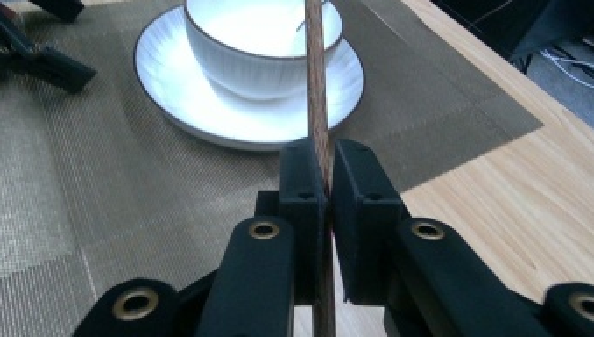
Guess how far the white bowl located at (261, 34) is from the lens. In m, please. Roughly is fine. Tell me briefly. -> Depth: 0.29 metres.
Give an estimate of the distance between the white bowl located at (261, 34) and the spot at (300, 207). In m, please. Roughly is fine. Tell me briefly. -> ~0.24 metres
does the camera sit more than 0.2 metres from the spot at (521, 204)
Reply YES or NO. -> YES
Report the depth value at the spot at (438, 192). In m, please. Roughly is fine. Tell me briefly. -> 0.29 metres, roughly.
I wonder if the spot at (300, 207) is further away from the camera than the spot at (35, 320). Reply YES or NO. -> NO
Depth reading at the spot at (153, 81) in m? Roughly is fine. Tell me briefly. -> That's 0.28 metres.
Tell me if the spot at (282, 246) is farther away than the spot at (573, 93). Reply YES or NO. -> NO
